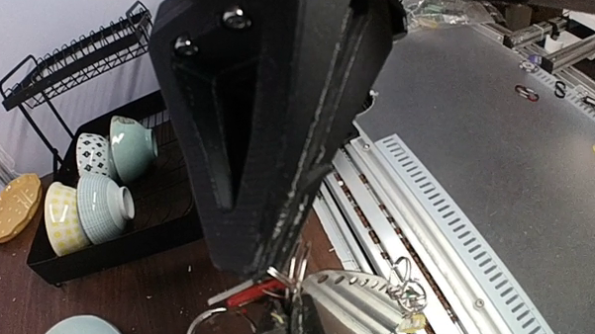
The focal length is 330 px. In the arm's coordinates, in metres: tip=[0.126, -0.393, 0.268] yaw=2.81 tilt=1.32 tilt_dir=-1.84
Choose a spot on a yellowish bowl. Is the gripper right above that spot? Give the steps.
Yellowish bowl: at (65, 233)
Where the gripper would land: (290, 307)
Error right in the picture ≈ -0.356 m
Error up in the picture ≈ 0.163 m
Picture right, in the arm's axes = (cos(yaw), sin(yaw)) = (cos(2.81), sin(2.81)) = (-0.946, 0.326)
Picture up, in the arm's axes = (-sin(yaw), cos(yaw)) = (-0.326, -0.946)
Move = error right × picture right + error up × picture up = -0.356 × (-0.946, 0.326) + 0.163 × (-0.326, -0.946) = (0.284, -0.270) m
Target = tip + move = (0.126, -0.393) + (0.284, -0.270) = (0.410, -0.663) m
Length of the move = √(0.284² + (-0.270)²) = 0.392 m
Lined up (within 0.02 m)? 0.392 ≥ 0.02, so no
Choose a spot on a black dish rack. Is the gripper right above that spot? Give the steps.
Black dish rack: at (166, 223)
Where the gripper would land: (290, 307)
Error right in the picture ≈ -0.197 m
Error up in the picture ≈ 0.181 m
Picture right, in the arm's axes = (cos(yaw), sin(yaw)) = (cos(2.81), sin(2.81)) = (-0.946, 0.326)
Picture up, in the arm's axes = (-sin(yaw), cos(yaw)) = (-0.326, -0.946)
Move = error right × picture right + error up × picture up = -0.197 × (-0.946, 0.326) + 0.181 × (-0.326, -0.946) = (0.127, -0.235) m
Target = tip + move = (0.126, -0.393) + (0.127, -0.235) = (0.253, -0.628) m
Length of the move = √(0.127² + (-0.235)²) = 0.267 m
Lined up (within 0.02 m)? 0.267 ≥ 0.02, so no
